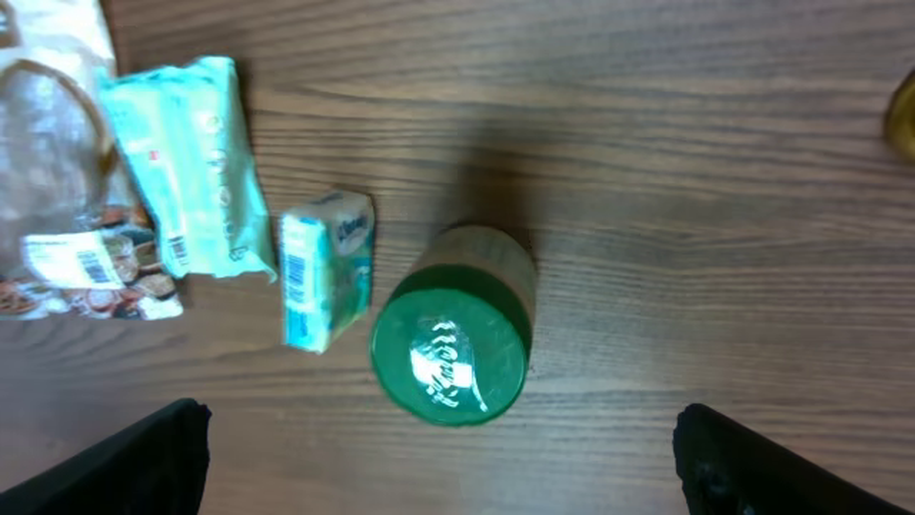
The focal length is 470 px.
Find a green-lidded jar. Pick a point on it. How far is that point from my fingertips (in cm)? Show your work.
Where the fingertips would meet: pixel (452, 425), depth: about 9.5 cm
Green-lidded jar: pixel (452, 335), depth: about 17.8 cm
Ahead = object depth - fingertip depth = 17.8 - 9.5 = 8.3 cm
Right of the fingertips: about 0.0 cm
Down from the fingertips: about -0.4 cm
Total distance = sqrt(ahead^2 + right^2 + down^2) = sqrt(8.3^2 + 0.0^2 + (-0.4)^2) = 8.3 cm
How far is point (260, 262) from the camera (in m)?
0.27
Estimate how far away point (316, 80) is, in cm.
24.0
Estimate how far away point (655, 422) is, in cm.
27.0
